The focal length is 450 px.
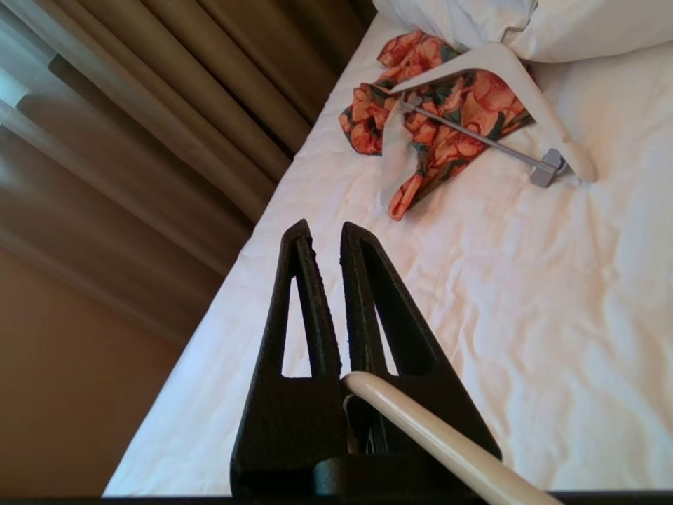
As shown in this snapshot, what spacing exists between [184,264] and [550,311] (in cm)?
131.0

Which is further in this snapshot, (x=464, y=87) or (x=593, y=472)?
(x=464, y=87)

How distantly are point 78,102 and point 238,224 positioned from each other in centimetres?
67.0

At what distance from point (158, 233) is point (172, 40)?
24.71 inches

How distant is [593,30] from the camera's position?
621 mm

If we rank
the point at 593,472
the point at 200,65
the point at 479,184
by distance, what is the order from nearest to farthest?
the point at 593,472 → the point at 479,184 → the point at 200,65

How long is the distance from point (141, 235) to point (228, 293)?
70.5cm

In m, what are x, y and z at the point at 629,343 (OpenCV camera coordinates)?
(0.284, 0.089, 0.460)

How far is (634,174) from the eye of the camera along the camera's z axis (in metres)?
0.558

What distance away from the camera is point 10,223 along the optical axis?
1.219 meters

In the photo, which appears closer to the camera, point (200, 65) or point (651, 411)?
point (651, 411)

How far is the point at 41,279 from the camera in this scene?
129.0 centimetres

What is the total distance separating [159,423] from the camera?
2.688ft

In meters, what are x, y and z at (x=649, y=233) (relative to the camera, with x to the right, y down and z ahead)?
(0.334, -0.021, 0.510)

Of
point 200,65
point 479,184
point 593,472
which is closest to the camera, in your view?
point 593,472

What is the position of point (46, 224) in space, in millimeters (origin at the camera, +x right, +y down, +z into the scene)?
(-878, -86, 1278)

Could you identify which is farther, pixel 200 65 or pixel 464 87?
pixel 200 65

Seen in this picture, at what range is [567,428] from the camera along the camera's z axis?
1.471 ft

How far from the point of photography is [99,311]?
1405 mm

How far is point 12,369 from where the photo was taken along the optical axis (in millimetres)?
1254

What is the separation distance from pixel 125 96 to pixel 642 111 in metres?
1.289

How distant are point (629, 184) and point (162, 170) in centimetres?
135.3

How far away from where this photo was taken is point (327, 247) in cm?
82.7
